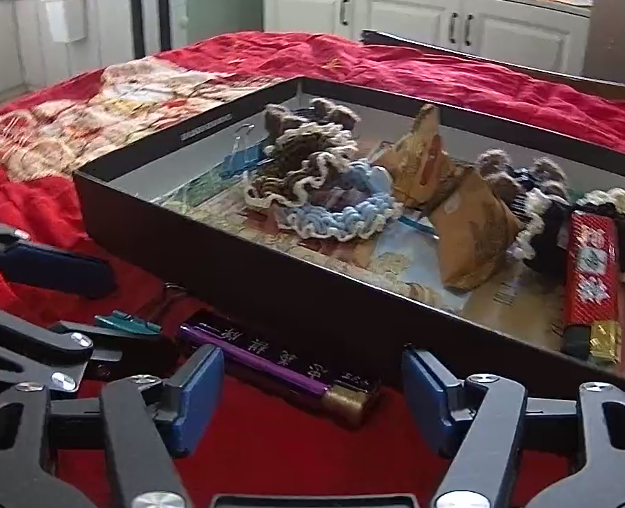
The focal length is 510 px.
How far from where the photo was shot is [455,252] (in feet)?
0.750

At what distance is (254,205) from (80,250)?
98 millimetres

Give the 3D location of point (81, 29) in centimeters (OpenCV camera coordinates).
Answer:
(-131.2, -125.8, 253.7)

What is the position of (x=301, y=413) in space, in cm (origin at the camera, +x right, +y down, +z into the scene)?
(-0.4, 5.6, 17.7)

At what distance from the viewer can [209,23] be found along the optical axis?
79.97 inches

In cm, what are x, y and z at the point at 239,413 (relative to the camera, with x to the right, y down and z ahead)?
(-2.6, 5.7, 17.7)

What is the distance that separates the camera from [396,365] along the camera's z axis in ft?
0.586

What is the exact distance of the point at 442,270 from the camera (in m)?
0.234

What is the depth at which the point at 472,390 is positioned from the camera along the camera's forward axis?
0.096 meters

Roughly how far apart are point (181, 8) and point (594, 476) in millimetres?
2179

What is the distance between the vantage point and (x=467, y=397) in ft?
0.315

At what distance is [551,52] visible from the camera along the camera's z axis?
1498mm

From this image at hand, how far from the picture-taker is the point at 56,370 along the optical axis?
13.5 cm

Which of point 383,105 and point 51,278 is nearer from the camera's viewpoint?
point 51,278

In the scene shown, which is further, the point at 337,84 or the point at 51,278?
the point at 337,84

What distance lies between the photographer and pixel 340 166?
26.9cm

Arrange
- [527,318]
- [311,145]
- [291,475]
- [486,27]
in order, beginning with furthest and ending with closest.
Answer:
[486,27]
[311,145]
[527,318]
[291,475]

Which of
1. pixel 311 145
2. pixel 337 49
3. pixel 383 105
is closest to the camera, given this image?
pixel 311 145

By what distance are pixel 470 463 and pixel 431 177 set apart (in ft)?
0.759

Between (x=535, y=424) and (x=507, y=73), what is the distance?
0.535m

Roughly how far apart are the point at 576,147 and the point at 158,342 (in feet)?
0.914

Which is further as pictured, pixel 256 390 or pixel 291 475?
pixel 256 390

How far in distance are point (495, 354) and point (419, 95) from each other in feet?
1.266
